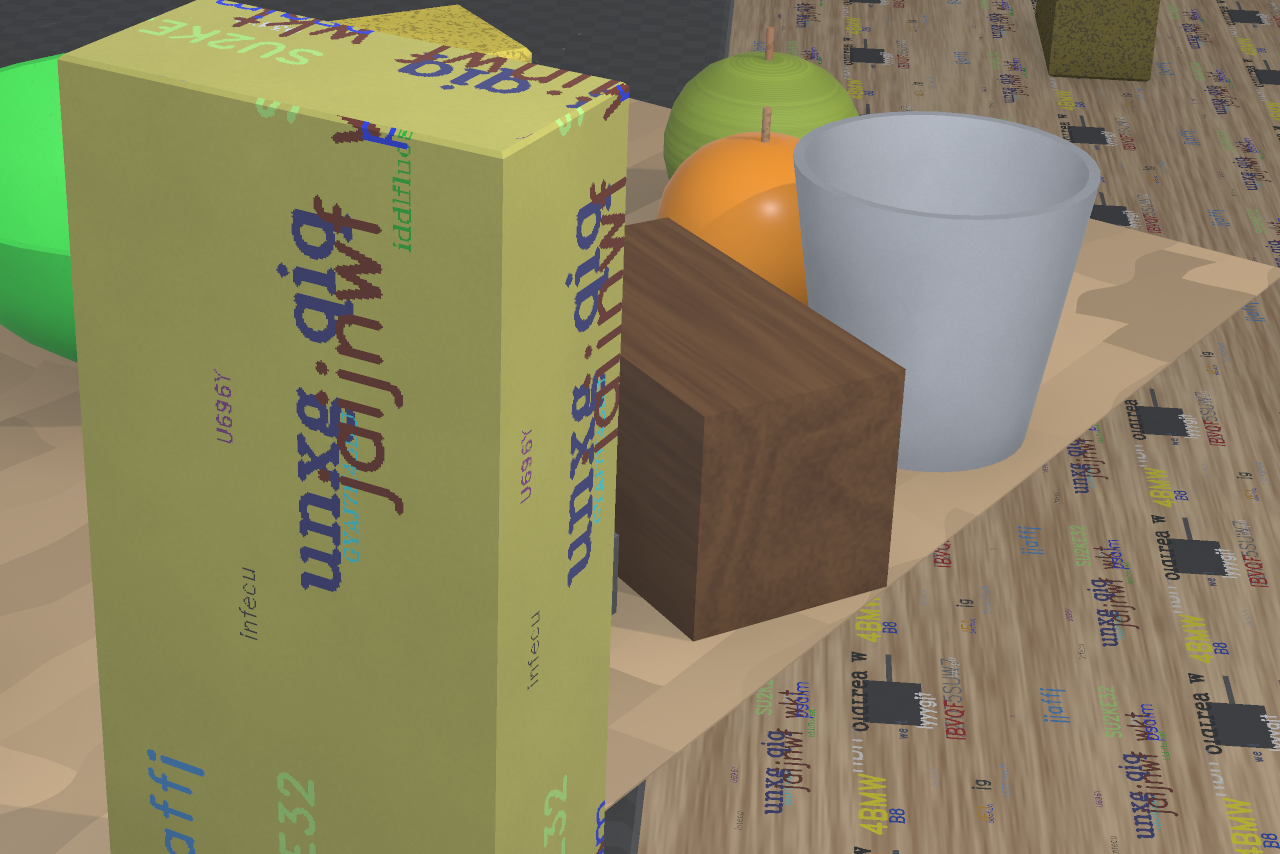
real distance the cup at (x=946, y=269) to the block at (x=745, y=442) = 93 millimetres
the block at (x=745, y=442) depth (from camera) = 594 millimetres
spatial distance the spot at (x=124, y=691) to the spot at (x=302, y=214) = 110 millimetres
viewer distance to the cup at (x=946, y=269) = 657 millimetres
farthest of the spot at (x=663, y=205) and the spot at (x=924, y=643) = the spot at (x=924, y=643)
